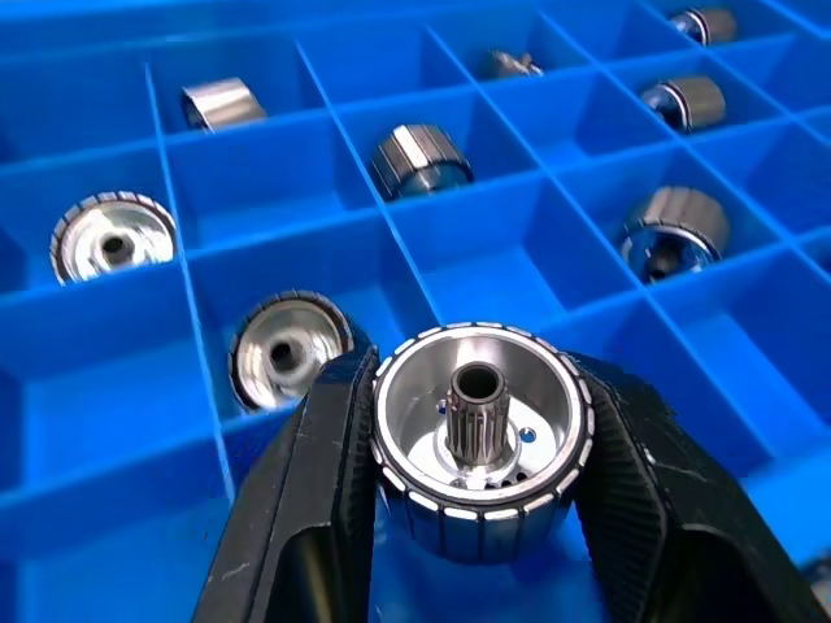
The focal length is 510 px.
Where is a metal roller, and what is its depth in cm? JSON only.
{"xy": [486, 415], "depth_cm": 7.3}
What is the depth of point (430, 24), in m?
0.209
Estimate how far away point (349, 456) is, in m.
0.067
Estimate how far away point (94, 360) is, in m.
0.144
